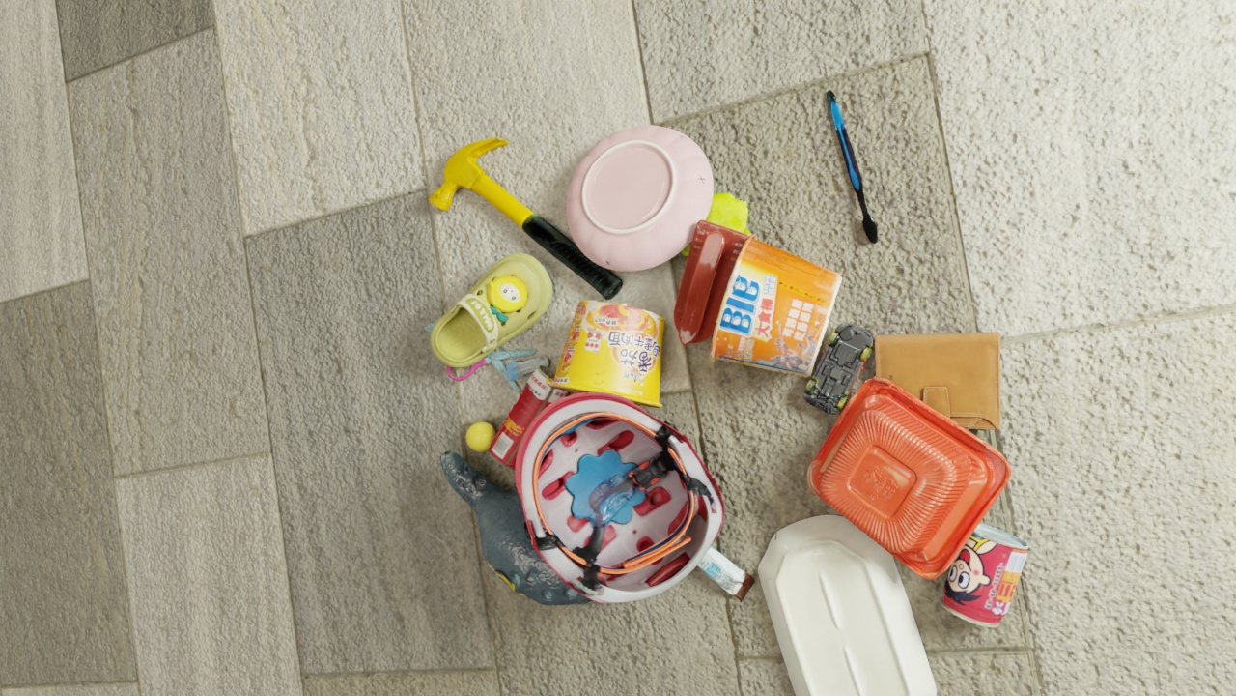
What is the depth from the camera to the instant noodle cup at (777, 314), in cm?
99.0
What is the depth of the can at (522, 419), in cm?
114.8
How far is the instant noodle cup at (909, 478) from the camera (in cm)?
95.1
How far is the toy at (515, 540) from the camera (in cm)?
112.3
